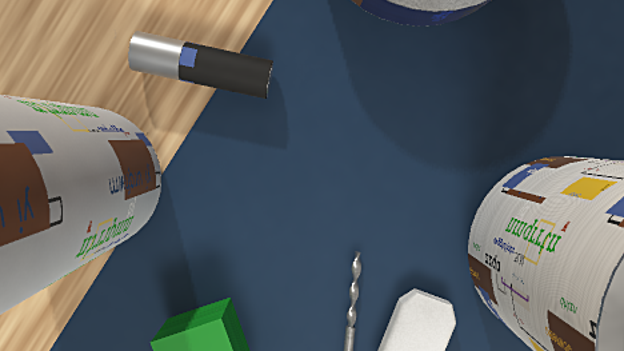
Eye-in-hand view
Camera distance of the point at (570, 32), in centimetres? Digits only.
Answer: 22.3
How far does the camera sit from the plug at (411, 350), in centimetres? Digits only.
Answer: 22.0
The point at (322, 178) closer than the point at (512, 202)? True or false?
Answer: False
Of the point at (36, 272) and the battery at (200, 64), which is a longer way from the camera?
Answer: battery at (200, 64)
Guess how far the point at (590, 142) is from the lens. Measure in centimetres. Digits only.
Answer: 22.7
